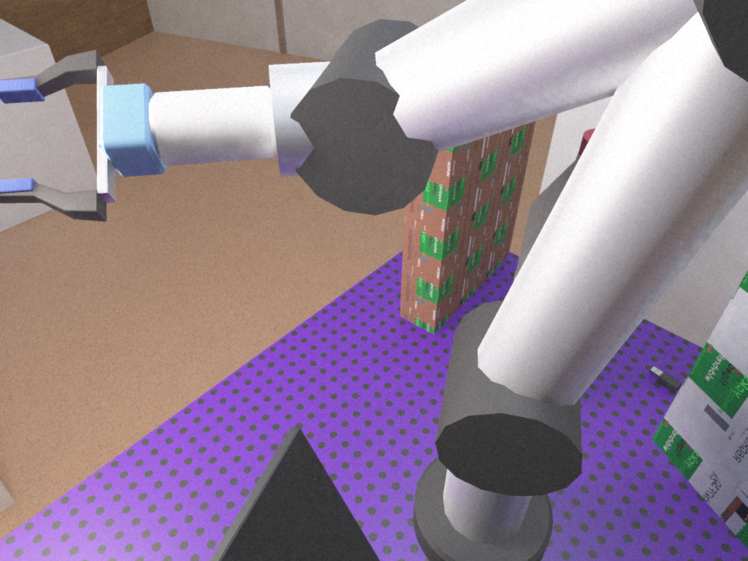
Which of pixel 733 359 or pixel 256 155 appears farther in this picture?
pixel 733 359

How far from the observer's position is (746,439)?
504 mm

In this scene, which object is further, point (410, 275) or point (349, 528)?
point (410, 275)

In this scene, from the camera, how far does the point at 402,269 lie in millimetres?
701

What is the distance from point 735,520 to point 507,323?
14.47 inches

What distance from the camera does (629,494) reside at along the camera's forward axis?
22.59 inches

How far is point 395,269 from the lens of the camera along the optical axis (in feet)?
2.703

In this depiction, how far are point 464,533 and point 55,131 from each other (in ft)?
7.025

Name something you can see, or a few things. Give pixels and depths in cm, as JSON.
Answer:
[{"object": "box", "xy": [462, 224], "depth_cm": 65.4}]

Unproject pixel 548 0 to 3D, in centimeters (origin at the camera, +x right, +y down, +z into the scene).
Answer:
(7.7, -12.3, 25.6)

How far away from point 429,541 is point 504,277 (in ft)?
1.330

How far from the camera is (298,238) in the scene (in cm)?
209.1

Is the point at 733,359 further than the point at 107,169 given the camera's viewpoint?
Yes

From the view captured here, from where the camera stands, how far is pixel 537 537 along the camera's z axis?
50.7 centimetres

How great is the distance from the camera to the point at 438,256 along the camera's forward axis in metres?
0.649

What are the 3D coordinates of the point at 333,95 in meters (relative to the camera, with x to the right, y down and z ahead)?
(-0.024, -0.109, 0.344)

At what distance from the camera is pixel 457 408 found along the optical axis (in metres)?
0.379

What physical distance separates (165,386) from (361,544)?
4.201ft
